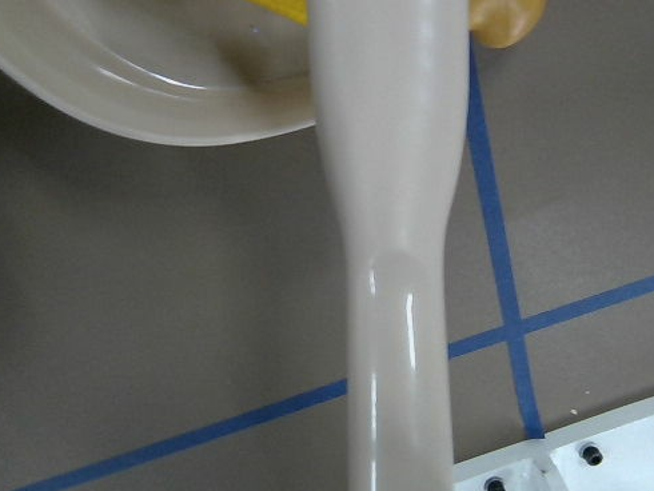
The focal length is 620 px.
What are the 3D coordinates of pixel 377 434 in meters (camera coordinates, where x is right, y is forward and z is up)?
(0.010, 0.125, -0.038)

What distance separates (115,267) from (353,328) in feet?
0.645

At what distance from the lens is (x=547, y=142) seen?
0.299 meters

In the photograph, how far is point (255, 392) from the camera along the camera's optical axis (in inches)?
13.17

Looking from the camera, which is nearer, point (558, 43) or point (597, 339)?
point (558, 43)

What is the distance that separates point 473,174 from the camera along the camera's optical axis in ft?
0.988

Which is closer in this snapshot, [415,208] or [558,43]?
[415,208]

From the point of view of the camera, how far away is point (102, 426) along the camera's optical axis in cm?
33.1

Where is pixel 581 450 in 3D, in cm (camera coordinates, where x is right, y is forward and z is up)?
(15.1, 36.1, -12.1)

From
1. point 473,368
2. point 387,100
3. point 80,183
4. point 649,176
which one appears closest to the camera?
point 387,100

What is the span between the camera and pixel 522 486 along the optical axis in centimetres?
36.3

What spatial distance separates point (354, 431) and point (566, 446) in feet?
0.912

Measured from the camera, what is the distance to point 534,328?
34.0 cm

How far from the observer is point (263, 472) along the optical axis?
35.6cm

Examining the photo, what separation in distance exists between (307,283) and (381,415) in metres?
0.190

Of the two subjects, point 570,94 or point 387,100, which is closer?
point 387,100

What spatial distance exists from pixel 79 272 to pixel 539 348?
24.7 centimetres

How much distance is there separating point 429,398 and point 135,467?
0.267 meters

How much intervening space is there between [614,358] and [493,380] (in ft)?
0.242

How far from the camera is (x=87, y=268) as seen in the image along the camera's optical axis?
29.6 centimetres

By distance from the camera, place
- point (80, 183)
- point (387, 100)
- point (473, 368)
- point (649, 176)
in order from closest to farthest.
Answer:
point (387, 100) → point (80, 183) → point (649, 176) → point (473, 368)

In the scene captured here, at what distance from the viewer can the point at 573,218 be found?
317 mm

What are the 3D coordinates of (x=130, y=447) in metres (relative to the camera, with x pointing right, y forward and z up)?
(-0.106, 0.338, -0.109)
